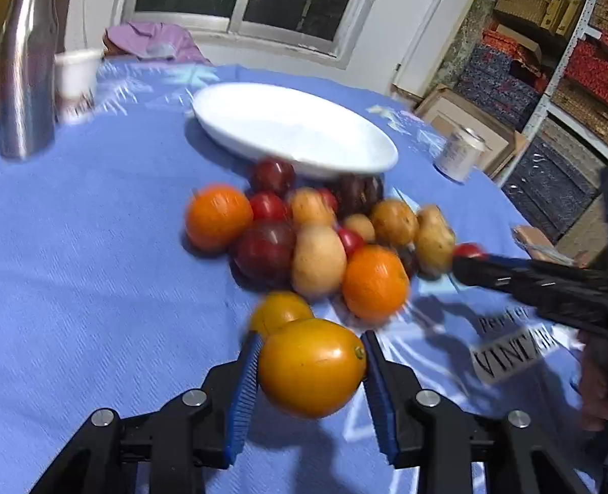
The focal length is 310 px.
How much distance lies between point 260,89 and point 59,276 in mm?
381

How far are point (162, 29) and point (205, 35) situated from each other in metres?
0.351

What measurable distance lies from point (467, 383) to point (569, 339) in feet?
0.702

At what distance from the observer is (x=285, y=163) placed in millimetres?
255

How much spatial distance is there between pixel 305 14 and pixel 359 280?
63.36 inches

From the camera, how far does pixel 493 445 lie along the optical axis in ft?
0.188

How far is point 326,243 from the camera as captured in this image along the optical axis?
7.33 inches

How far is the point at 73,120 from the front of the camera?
10.93 inches

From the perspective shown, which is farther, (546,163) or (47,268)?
(546,163)

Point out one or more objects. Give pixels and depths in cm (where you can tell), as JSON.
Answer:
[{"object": "blue tablecloth", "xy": [35, 284]}, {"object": "yellow-orange fruit", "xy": [311, 366], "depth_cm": 9.3}, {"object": "steel bottle", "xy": [27, 66]}]

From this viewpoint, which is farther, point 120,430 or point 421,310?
point 421,310

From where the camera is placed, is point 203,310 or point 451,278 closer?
point 203,310

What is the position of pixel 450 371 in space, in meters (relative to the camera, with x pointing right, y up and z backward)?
(0.101, -0.085, -0.186)

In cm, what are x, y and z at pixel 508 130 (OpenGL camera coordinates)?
(91.2, 53.7, -110.8)

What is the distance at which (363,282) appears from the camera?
183mm

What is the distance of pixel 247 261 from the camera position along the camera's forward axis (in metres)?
0.182

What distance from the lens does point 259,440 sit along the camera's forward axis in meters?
0.125

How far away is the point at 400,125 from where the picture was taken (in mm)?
612
